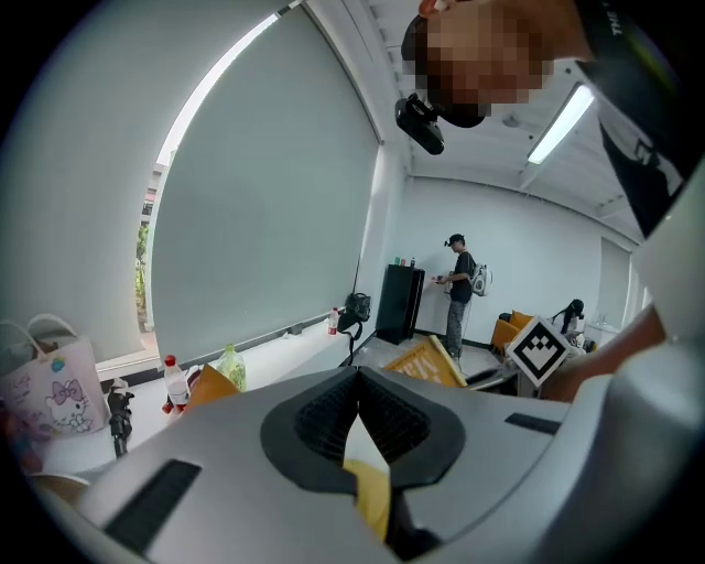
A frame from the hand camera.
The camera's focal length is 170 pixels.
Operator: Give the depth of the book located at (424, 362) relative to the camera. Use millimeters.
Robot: 264 mm
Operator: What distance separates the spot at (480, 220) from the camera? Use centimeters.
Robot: 214.2 cm
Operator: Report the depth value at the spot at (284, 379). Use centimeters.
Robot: 68.9 cm
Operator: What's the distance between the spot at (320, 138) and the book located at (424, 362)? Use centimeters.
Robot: 123.2 cm
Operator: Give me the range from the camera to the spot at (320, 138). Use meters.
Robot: 0.821 m
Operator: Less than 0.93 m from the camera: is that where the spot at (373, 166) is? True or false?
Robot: false
